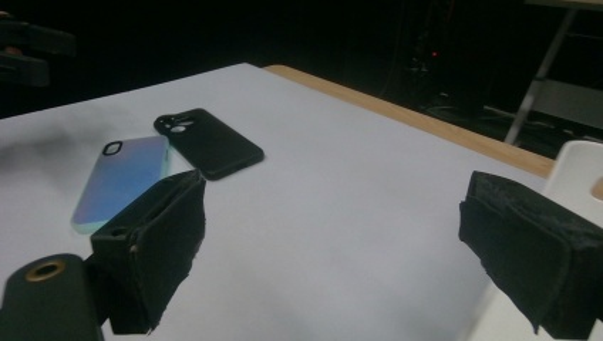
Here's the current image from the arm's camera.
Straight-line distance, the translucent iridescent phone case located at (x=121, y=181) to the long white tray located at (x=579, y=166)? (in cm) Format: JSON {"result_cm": 40.4}
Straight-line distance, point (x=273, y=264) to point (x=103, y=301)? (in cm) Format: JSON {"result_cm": 19.4}
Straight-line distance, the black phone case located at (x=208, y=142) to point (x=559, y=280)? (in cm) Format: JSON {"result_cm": 36.5}
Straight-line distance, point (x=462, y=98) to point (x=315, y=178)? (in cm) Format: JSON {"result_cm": 171.1}
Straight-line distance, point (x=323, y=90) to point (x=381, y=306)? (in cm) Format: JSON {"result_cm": 46.2}
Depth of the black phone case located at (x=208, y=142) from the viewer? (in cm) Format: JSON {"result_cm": 38.2}
